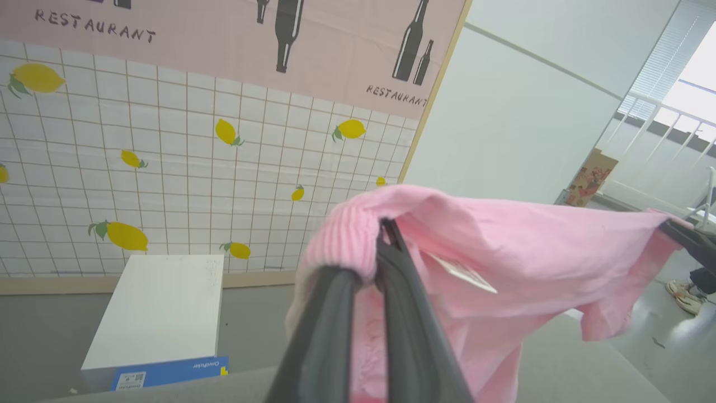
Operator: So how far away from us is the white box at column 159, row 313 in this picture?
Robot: 562 mm
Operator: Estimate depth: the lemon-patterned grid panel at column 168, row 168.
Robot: 576 mm
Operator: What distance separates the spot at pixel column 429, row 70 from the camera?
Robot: 660 mm
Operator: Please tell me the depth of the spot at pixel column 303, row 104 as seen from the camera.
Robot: 603 mm
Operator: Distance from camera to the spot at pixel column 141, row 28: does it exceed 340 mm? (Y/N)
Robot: Y
